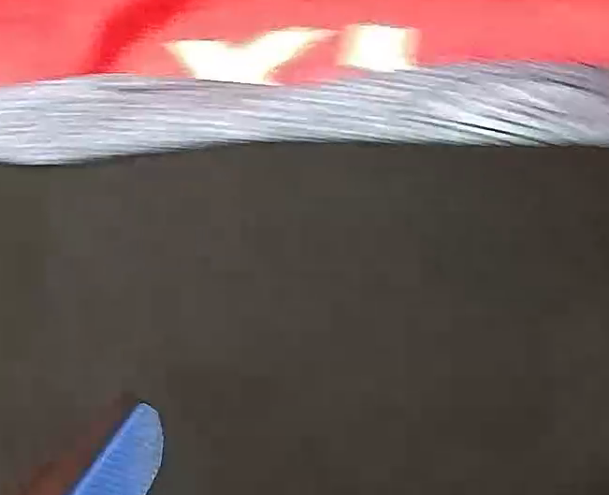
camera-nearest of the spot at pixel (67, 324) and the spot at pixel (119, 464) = the spot at pixel (119, 464)
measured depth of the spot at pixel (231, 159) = 24.8 centimeters
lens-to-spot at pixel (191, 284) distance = 23.2 centimeters
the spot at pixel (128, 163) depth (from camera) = 25.4 centimeters
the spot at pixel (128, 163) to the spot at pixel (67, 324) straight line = 7.6 centimeters
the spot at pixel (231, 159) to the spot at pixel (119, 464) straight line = 16.5 centimeters
